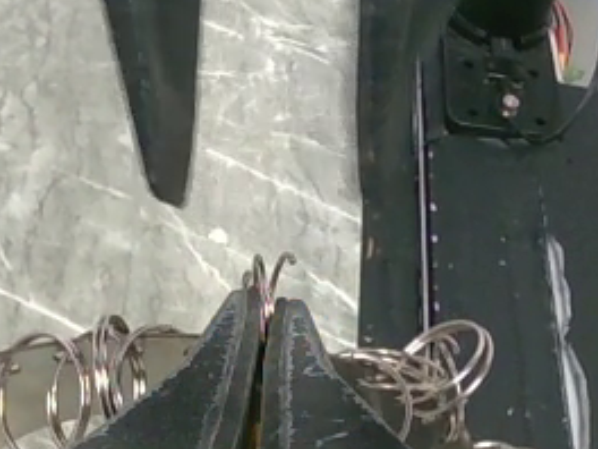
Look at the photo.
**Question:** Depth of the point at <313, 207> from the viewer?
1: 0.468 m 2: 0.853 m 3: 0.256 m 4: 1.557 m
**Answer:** 1

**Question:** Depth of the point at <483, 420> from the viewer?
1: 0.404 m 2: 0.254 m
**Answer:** 1

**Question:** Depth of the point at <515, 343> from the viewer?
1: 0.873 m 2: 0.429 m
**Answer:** 2

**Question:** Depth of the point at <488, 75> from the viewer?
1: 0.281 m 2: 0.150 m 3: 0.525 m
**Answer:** 3

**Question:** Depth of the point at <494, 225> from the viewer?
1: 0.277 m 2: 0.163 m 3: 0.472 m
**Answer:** 3

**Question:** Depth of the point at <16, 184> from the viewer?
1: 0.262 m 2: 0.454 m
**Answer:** 2

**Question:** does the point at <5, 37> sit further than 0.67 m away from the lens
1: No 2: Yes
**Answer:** 1

